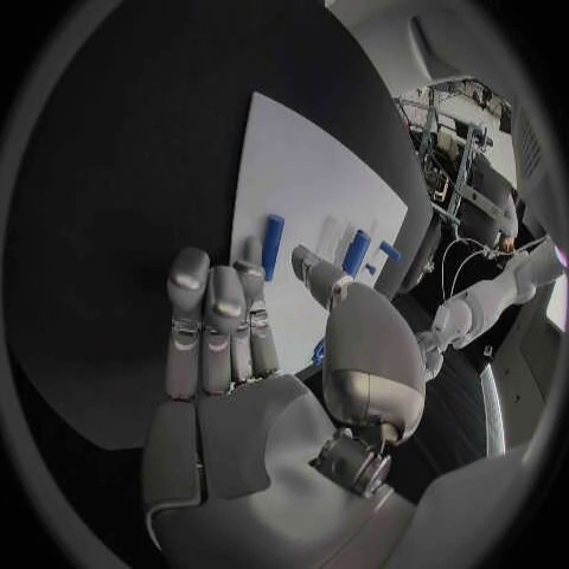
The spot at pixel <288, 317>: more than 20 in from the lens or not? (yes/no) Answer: no
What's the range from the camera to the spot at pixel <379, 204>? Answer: 8.5 in
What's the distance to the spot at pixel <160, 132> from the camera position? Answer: 2.6 in
